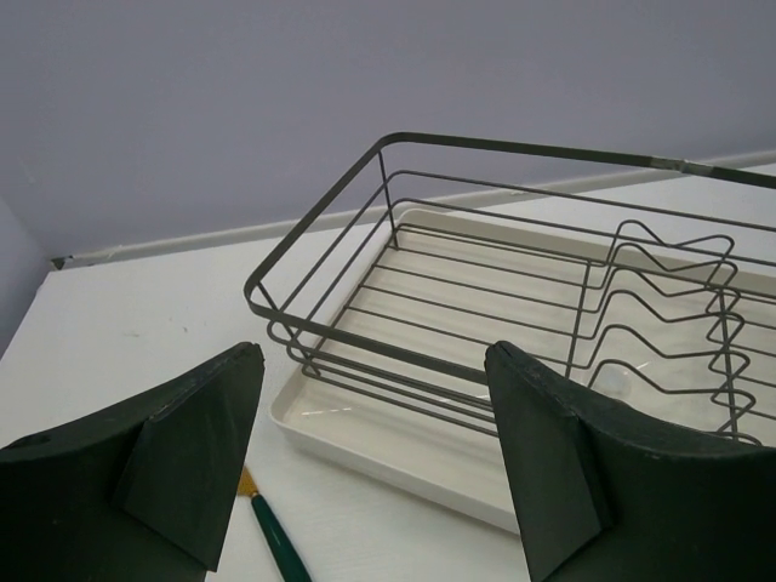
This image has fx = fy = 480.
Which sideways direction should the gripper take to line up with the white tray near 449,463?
right
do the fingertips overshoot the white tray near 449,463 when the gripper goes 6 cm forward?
yes
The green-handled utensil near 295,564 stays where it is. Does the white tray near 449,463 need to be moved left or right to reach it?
left
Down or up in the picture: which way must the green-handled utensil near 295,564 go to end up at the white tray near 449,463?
up
